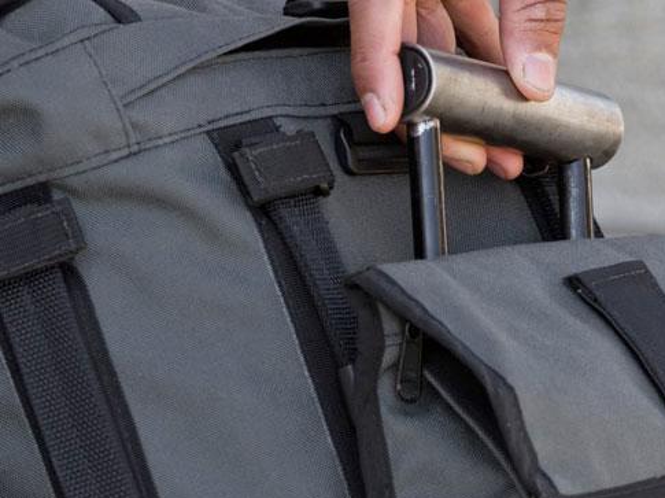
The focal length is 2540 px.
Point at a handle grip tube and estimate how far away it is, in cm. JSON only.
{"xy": [508, 109], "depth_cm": 134.0}
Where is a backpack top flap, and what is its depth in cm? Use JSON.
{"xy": [628, 404], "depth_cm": 125.3}
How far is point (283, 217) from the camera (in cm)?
126.1
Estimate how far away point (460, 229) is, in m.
1.372
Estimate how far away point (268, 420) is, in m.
1.230
